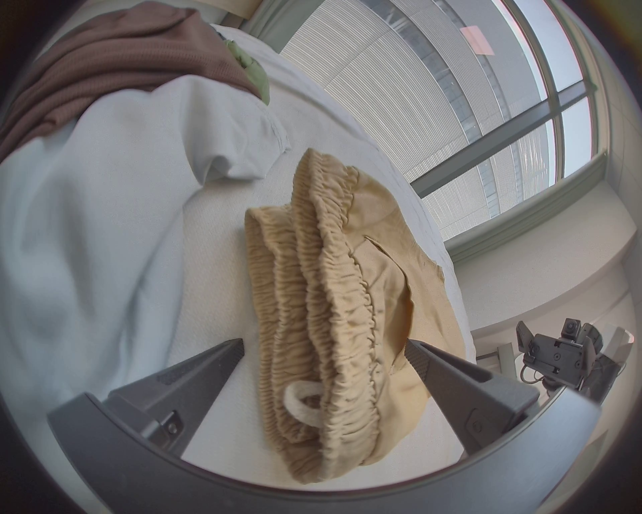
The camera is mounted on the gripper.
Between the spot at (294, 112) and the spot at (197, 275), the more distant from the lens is the spot at (294, 112).
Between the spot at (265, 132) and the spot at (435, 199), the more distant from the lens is the spot at (435, 199).
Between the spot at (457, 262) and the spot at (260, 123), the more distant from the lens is the spot at (457, 262).
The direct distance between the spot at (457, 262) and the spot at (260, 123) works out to 2.121 m.
